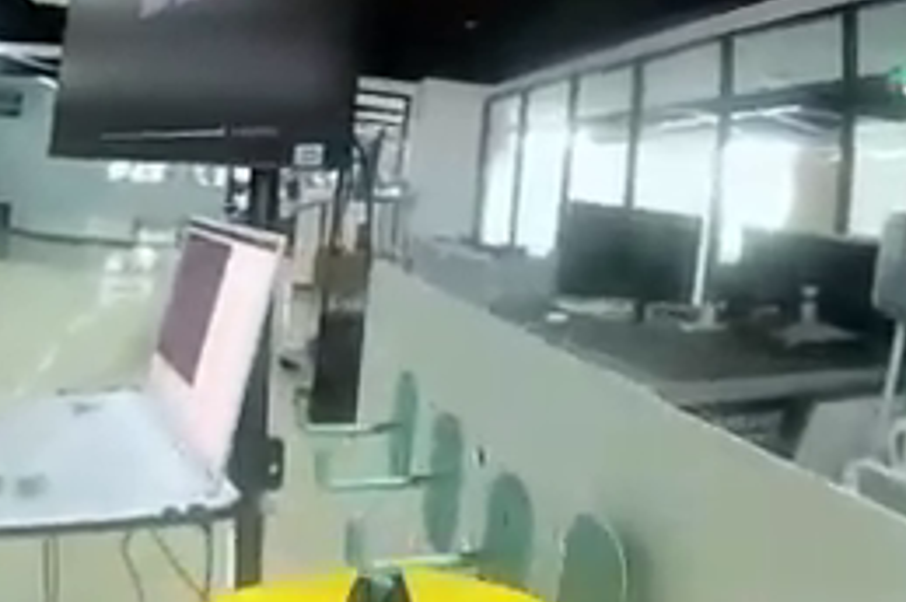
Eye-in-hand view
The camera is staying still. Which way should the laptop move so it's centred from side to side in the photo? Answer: right
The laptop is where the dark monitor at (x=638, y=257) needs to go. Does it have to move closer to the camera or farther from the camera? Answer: closer
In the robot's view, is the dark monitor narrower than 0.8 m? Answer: yes
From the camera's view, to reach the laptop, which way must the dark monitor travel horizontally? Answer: left
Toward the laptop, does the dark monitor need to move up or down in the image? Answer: down
